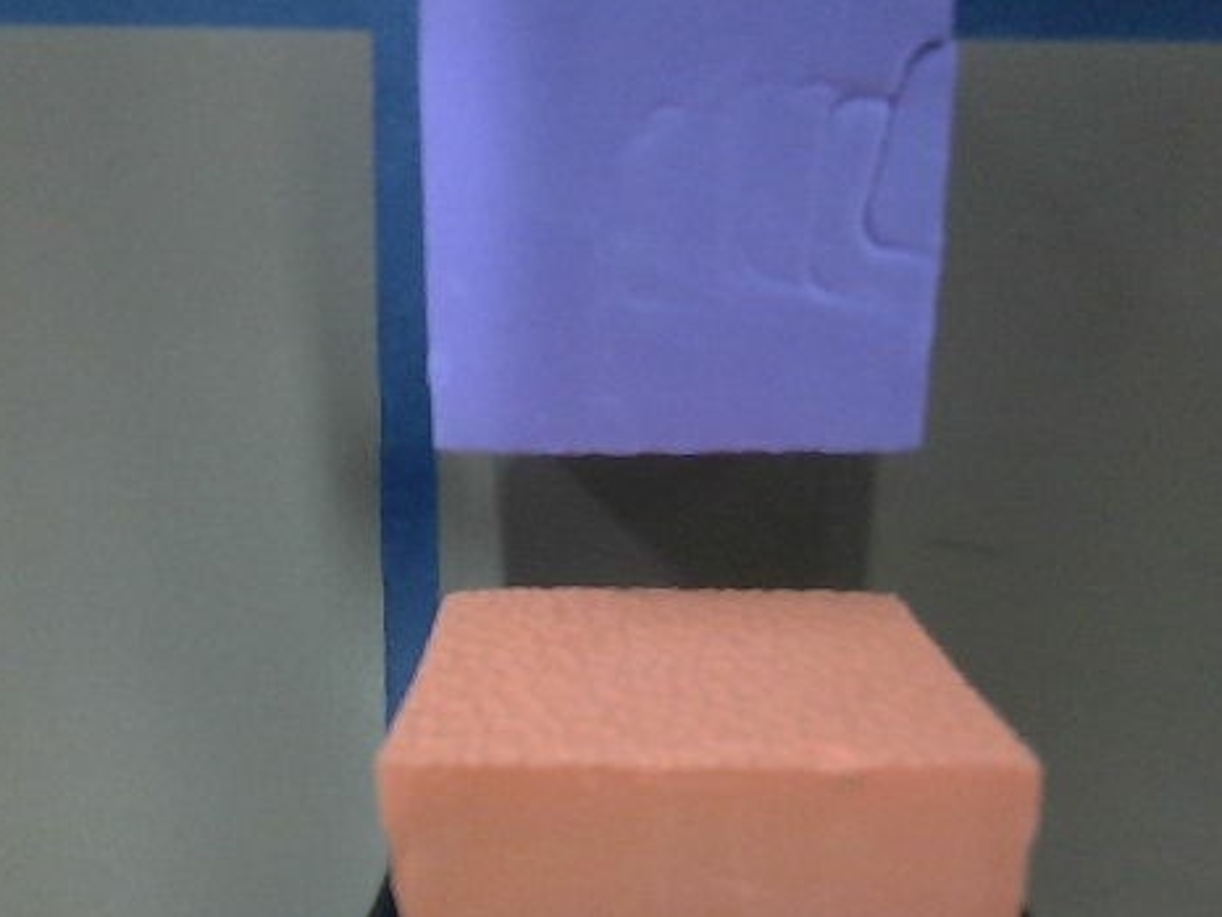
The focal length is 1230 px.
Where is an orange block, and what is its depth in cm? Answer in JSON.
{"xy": [710, 834], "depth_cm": 10.8}
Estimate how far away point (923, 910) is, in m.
0.11
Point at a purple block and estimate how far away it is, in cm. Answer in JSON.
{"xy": [687, 130], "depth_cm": 13.8}
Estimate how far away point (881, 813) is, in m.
0.11
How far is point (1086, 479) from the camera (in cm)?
20.6
